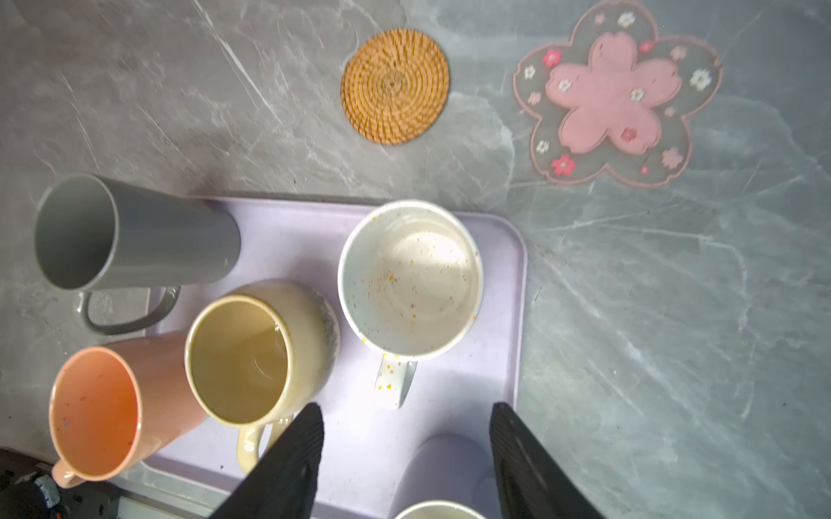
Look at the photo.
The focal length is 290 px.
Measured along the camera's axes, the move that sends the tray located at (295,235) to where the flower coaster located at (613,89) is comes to 28.9 centimeters to the right, 11.3 centimeters up and 4.8 centimeters back.
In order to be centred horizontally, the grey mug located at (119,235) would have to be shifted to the right.
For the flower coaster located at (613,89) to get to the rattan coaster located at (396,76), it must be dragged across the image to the left.
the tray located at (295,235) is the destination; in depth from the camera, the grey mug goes farther
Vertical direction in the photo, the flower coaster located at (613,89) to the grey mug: down.
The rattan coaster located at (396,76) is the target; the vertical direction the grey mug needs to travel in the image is up.
